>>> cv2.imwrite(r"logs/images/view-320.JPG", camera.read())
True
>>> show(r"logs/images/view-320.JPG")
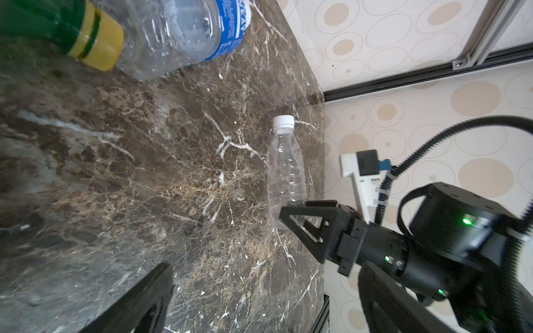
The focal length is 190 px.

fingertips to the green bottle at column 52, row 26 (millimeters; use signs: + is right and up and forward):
-101, 104, 49
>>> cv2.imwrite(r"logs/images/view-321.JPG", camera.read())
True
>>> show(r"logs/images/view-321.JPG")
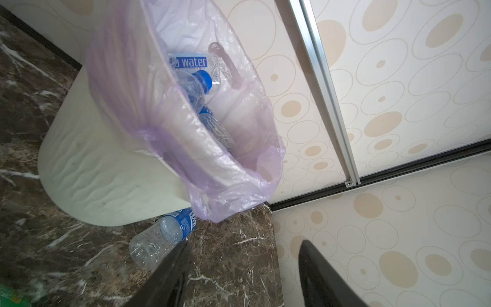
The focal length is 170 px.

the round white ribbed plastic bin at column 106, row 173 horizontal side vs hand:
left
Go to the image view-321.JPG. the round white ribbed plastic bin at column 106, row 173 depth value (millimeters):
179
